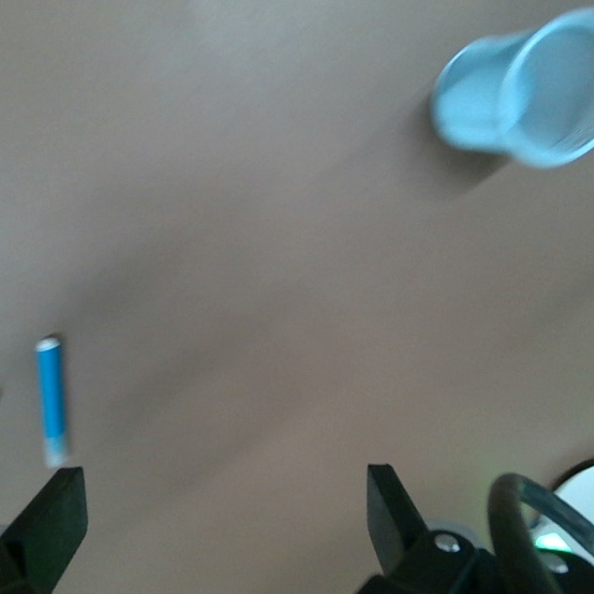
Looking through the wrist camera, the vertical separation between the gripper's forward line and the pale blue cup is 7.7 inches up.
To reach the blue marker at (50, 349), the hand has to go left.
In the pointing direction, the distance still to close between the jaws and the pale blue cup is 9.3 inches.
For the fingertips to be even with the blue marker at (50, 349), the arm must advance 9.9 inches.
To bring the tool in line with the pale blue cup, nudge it right.
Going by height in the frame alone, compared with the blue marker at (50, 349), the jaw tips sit lower.
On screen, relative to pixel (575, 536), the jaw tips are higher.
